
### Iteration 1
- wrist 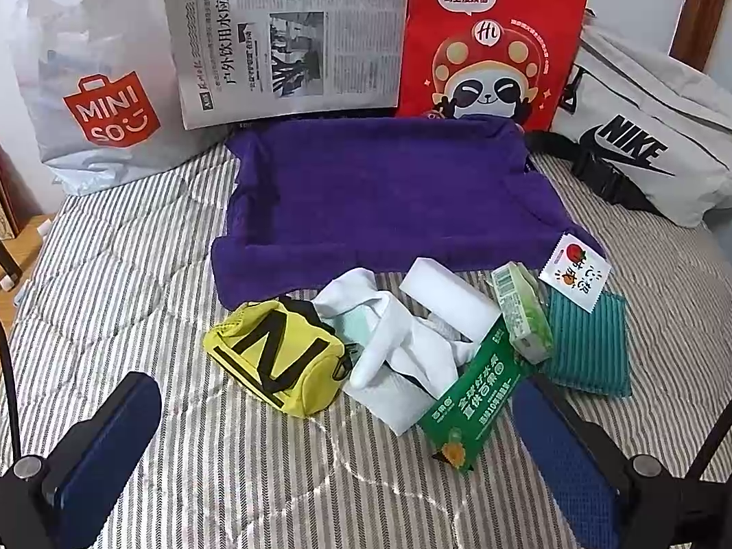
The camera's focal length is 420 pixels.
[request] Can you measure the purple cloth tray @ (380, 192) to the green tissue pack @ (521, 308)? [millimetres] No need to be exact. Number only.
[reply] 214

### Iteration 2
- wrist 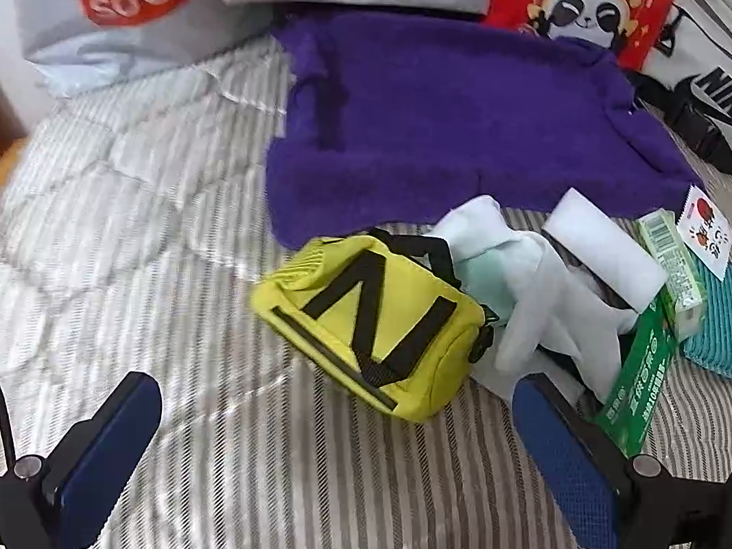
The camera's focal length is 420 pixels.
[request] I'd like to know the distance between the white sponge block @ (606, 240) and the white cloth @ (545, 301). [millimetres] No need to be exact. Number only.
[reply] 61
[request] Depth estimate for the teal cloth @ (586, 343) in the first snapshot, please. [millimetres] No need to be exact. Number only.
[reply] 319
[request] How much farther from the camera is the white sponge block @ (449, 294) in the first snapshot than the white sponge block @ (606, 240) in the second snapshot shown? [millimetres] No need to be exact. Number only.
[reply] 114
